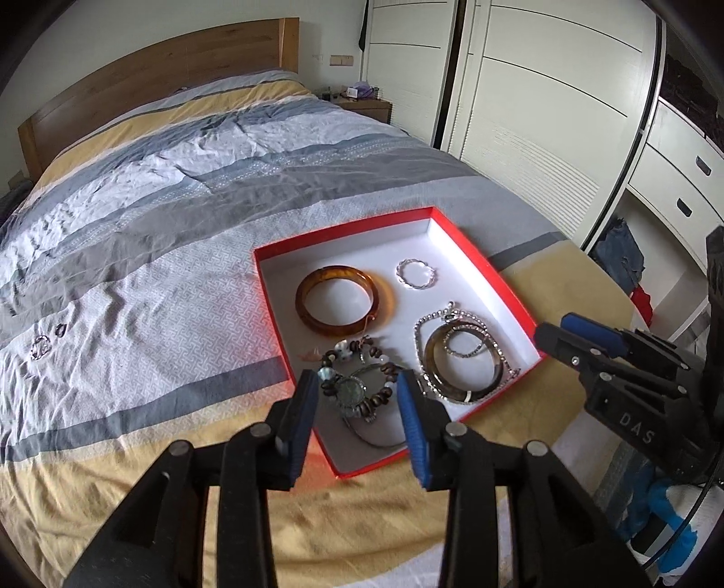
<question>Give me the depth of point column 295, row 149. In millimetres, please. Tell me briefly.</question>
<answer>Point column 295, row 149 is at a depth of 506 mm.</answer>
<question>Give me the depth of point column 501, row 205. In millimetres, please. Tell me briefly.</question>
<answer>Point column 501, row 205 is at a depth of 406 mm.</answer>
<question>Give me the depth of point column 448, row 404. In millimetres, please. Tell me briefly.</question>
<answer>Point column 448, row 404 is at a depth of 202 mm.</answer>
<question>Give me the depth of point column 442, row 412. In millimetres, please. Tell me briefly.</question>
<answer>Point column 442, row 412 is at a depth of 87 mm.</answer>
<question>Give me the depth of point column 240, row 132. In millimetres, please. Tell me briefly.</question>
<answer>Point column 240, row 132 is at a depth of 614 mm.</answer>
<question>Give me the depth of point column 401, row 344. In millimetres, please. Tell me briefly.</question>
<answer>Point column 401, row 344 is at a depth of 235 mm.</answer>
